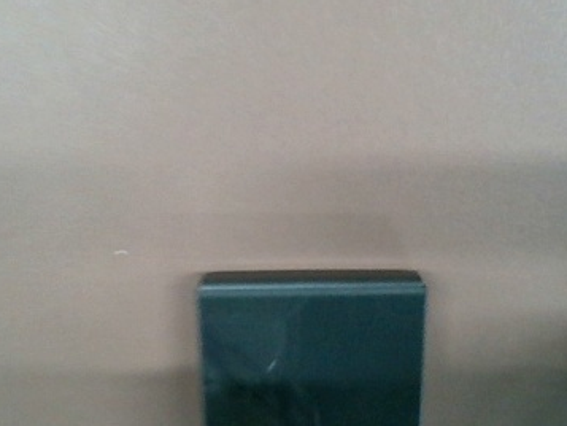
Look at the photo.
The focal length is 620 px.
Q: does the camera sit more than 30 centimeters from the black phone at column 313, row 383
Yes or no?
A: no
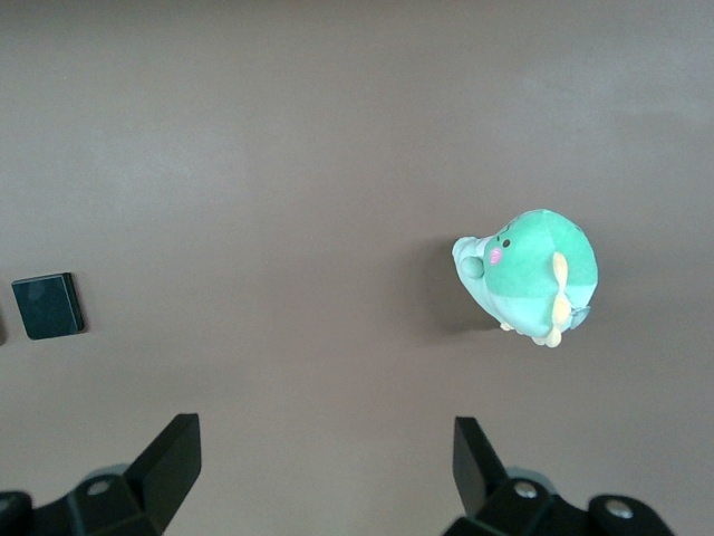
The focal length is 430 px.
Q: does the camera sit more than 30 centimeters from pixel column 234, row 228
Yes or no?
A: yes
